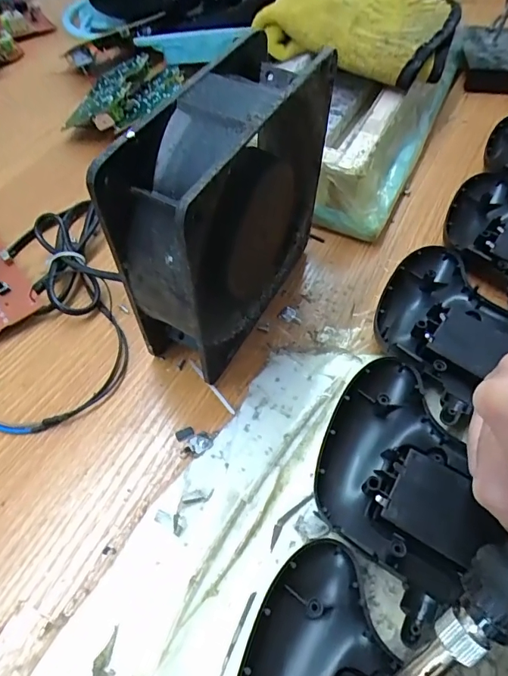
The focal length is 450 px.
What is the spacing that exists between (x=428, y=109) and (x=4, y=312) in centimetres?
35.3

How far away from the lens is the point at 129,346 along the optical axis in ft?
0.809

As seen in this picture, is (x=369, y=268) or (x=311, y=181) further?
(x=369, y=268)

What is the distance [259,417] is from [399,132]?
0.230 metres

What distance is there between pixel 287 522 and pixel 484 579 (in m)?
0.092

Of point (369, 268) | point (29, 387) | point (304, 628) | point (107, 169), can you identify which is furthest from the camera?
point (369, 268)

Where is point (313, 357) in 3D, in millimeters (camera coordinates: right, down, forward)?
(33, 11, 243)

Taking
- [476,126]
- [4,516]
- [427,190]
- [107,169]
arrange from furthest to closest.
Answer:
[476,126]
[427,190]
[4,516]
[107,169]

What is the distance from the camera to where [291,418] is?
224 millimetres

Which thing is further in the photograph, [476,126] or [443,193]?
[476,126]

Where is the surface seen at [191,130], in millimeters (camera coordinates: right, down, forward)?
(-22, -75, 161)

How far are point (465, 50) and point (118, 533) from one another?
483 millimetres

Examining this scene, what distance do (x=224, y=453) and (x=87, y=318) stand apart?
11.3 centimetres

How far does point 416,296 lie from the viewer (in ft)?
0.881

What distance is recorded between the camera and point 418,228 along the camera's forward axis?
1.008 feet

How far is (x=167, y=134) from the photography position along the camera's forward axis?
16.4 centimetres

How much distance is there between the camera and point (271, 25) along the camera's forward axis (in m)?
0.335

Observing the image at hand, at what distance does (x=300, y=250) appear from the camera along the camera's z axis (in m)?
0.279

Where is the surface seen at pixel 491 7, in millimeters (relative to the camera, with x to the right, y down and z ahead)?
(277, -385, 520)

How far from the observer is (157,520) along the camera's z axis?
196 mm

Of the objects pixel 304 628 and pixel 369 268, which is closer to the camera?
pixel 304 628

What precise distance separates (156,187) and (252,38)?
0.282ft

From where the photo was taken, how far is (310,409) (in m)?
0.227
